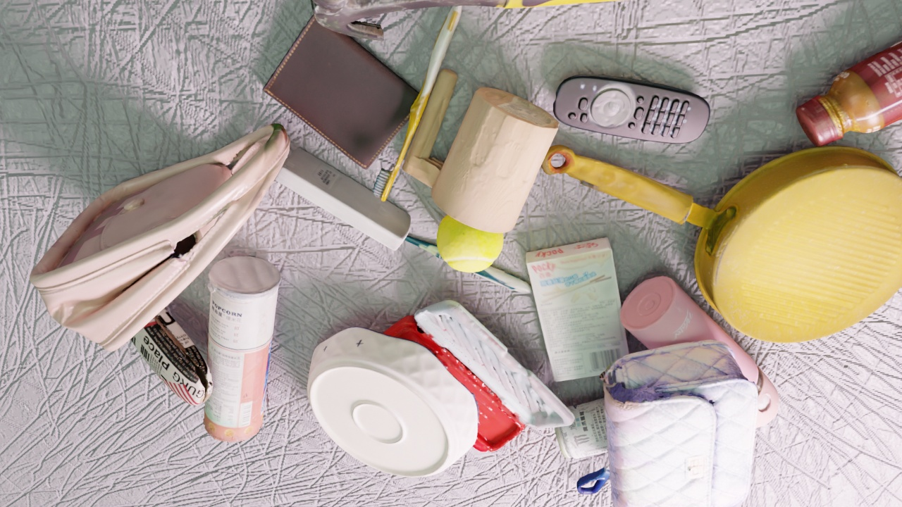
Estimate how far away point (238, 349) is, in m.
0.682
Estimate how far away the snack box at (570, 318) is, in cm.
67.7
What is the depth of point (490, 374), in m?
0.685
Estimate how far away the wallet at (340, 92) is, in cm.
59.3
